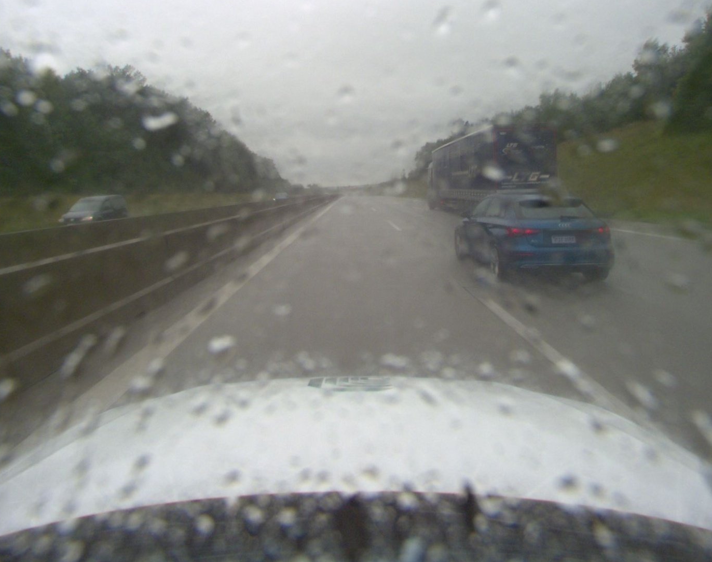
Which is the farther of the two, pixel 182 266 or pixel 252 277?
pixel 252 277

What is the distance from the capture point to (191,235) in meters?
8.44

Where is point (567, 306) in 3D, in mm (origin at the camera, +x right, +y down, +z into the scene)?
(2459, 254, 6107)

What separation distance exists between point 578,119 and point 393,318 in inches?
634

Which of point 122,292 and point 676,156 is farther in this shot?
point 676,156

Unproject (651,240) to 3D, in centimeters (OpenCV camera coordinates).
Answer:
(350, -51, 609)

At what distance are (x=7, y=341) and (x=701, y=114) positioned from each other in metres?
40.8

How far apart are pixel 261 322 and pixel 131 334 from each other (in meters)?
1.39

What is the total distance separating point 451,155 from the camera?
1930cm

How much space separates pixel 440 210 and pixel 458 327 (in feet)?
87.1

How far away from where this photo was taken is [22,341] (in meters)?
4.14

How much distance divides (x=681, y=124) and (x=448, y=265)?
34.8 m

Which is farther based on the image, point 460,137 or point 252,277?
point 460,137

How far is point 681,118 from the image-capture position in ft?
116

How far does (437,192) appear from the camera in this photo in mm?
33161

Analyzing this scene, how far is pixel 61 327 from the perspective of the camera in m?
4.57

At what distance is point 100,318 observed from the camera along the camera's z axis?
5279mm

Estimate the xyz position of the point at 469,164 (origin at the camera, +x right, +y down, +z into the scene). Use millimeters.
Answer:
(4390, -4514, 19142)

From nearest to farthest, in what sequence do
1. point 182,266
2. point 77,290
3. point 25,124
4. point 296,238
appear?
1. point 77,290
2. point 182,266
3. point 296,238
4. point 25,124

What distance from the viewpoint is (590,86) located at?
58.7ft

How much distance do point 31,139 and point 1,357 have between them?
67830 mm

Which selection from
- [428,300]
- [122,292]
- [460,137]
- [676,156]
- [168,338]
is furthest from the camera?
[676,156]

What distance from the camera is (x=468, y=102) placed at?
18.6 m
